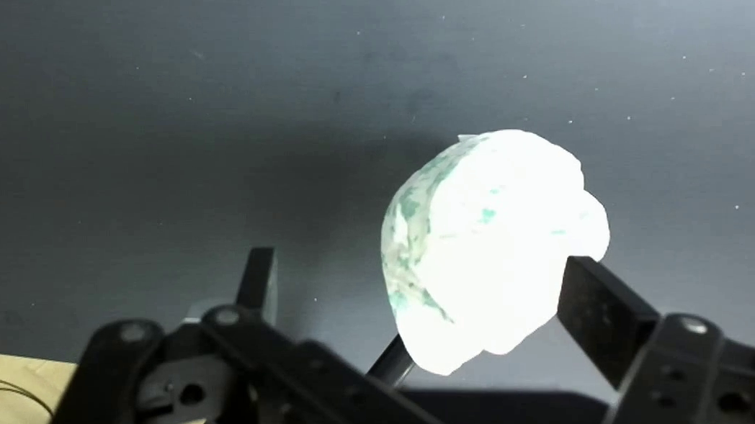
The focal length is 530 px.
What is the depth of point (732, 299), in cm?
50.5
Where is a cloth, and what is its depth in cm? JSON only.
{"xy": [501, 244], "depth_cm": 25.2}
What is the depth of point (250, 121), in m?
0.45
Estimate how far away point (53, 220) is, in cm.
50.2
